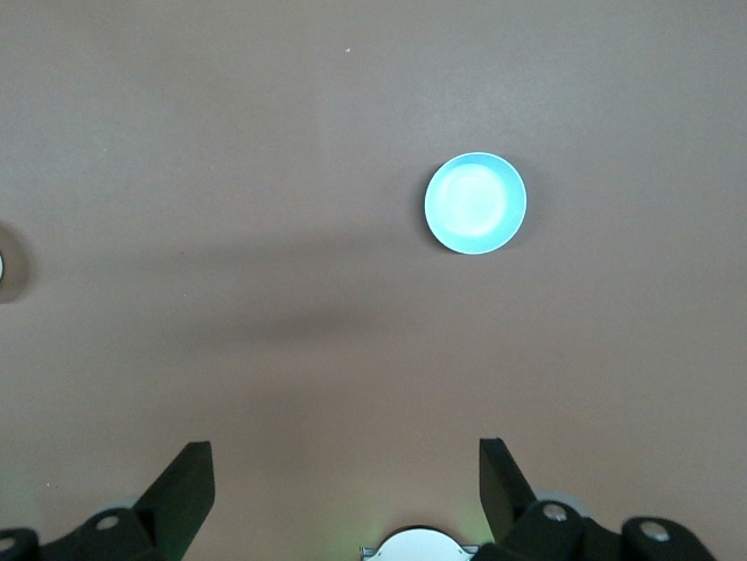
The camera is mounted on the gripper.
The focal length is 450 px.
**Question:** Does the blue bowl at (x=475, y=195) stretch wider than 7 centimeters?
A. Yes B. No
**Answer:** A

